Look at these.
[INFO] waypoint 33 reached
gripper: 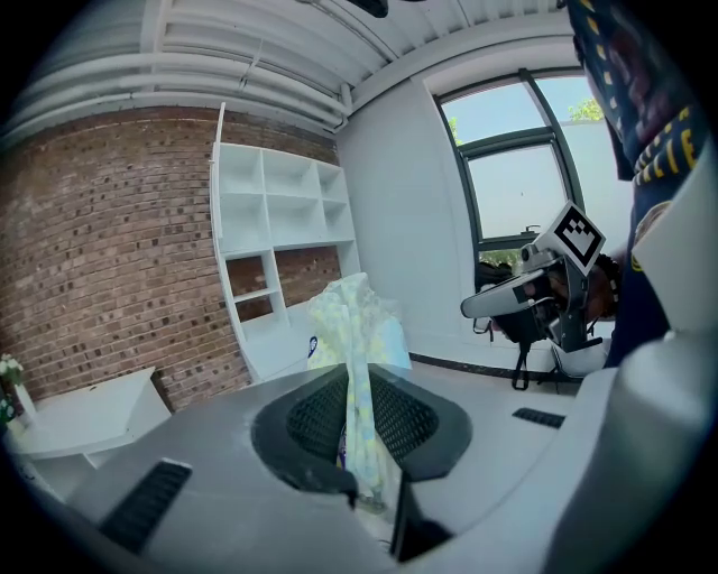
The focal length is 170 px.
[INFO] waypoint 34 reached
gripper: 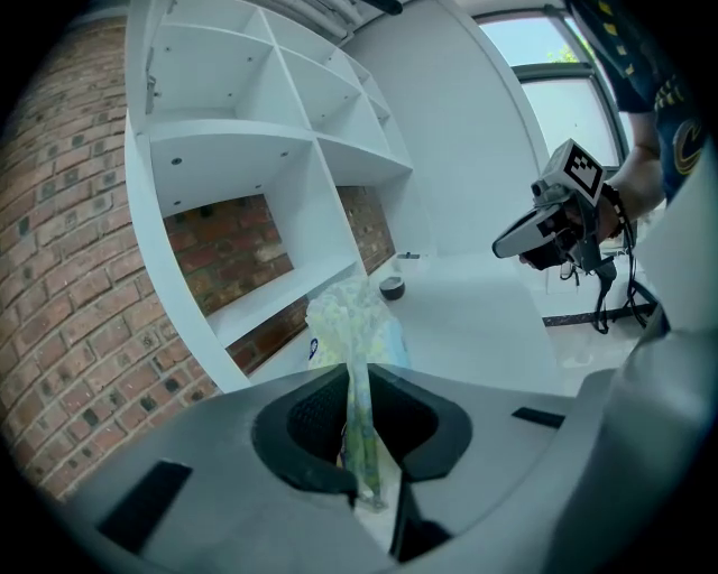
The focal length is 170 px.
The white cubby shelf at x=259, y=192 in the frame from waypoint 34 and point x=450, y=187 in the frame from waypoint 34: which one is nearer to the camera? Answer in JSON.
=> {"result": "white cubby shelf at x=259, y=192 in the frame from waypoint 34"}
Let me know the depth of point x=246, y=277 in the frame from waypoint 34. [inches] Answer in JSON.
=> {"result_in": 17.3}
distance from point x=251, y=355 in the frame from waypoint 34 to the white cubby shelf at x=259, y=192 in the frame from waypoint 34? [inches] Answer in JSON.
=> {"result_in": 18.0}
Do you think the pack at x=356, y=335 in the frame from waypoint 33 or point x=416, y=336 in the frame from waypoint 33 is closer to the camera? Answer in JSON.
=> {"result": "pack at x=356, y=335 in the frame from waypoint 33"}
